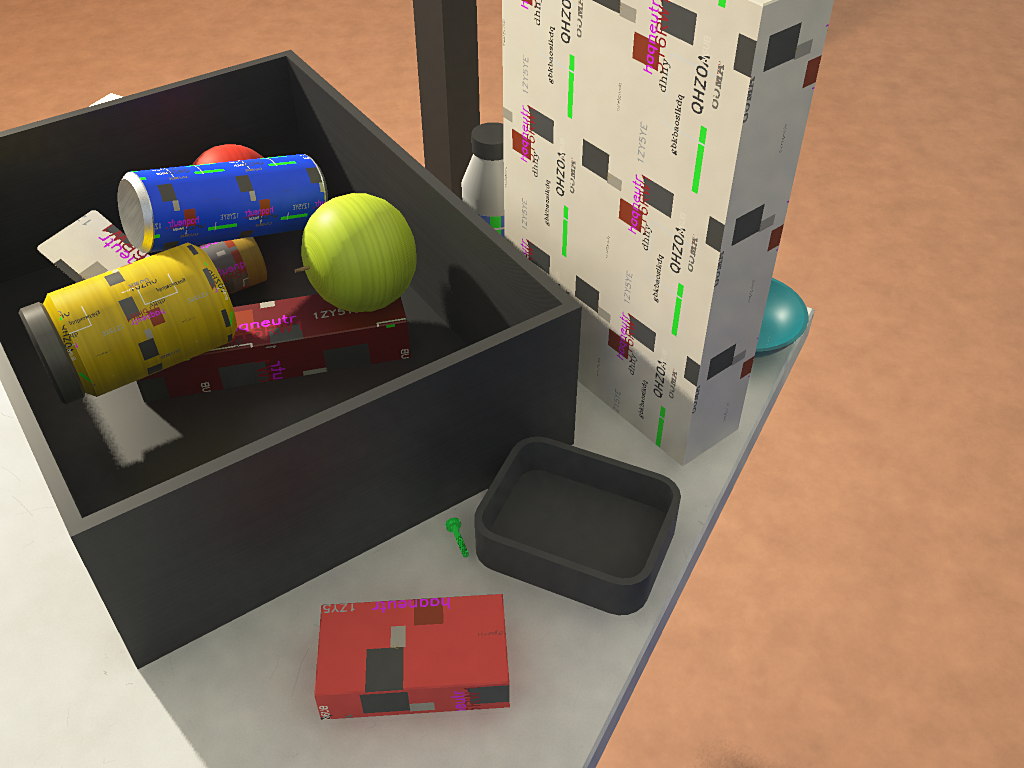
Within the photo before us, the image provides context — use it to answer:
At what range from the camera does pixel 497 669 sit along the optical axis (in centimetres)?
52.5

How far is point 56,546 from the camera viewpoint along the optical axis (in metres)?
0.62

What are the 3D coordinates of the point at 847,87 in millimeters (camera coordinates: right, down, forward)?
(948, -838, 2838)

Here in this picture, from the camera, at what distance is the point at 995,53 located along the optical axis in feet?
9.79

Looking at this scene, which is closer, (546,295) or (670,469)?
(546,295)

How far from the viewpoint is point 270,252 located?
824 millimetres

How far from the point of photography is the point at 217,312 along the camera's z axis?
2.114 feet

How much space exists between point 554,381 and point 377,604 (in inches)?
6.78

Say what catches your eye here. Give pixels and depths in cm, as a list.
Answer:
- box (412, 657): 53.0 cm

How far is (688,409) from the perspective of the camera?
0.63 meters

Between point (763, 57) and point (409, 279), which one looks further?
point (409, 279)

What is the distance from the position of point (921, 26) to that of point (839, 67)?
0.41m

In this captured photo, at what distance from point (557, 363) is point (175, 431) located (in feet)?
0.88

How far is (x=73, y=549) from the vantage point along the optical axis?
614mm

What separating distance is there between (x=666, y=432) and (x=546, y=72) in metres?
0.24

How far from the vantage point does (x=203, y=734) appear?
0.53 meters

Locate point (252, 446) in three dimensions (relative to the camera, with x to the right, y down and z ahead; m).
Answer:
(-0.132, 0.032, 0.512)
